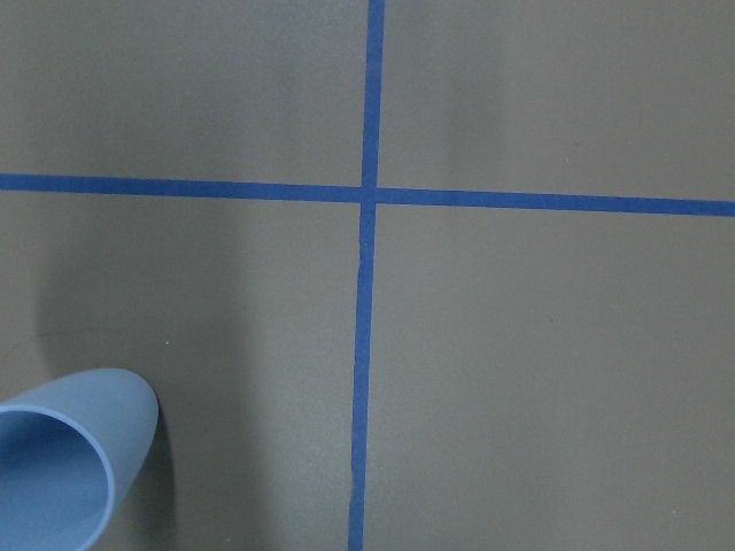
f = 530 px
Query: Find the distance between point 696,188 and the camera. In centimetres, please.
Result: 35.2 centimetres
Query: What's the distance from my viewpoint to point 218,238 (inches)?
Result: 13.1 inches
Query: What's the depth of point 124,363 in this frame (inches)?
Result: 13.3 inches
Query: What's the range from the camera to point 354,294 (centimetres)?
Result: 34.4 centimetres
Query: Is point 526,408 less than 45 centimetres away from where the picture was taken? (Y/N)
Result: Y
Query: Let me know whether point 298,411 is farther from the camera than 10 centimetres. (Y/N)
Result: Y
